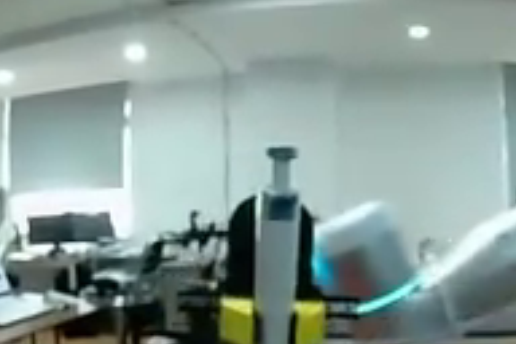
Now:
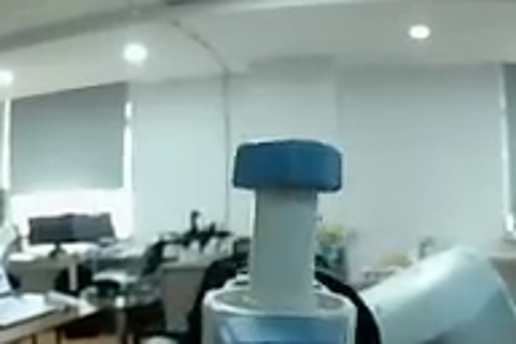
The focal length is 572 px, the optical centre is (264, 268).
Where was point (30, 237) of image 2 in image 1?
[30, 237]
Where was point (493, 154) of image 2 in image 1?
[492, 154]
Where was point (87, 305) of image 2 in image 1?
[86, 304]
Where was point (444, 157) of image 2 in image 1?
[443, 157]
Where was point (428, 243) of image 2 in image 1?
[427, 244]
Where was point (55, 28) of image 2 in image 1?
[54, 27]
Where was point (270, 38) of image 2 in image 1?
[269, 38]
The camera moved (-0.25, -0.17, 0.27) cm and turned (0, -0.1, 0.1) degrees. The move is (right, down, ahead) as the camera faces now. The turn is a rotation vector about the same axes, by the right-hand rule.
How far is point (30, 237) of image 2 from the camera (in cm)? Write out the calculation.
Same point in image 1: (30, 237)
Lens distortion: too large to triangulate
Estimated depth ≈ 578.6 cm
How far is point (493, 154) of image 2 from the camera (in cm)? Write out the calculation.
Same point in image 1: (492, 154)
Lens distortion: too large to triangulate
Estimated depth ≈ 494.9 cm
